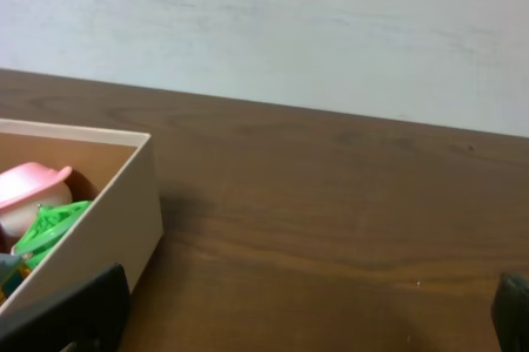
> How far past the fingertips, in the pointing direction, is the pink bowl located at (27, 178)?
Approx. 0.169 meters.
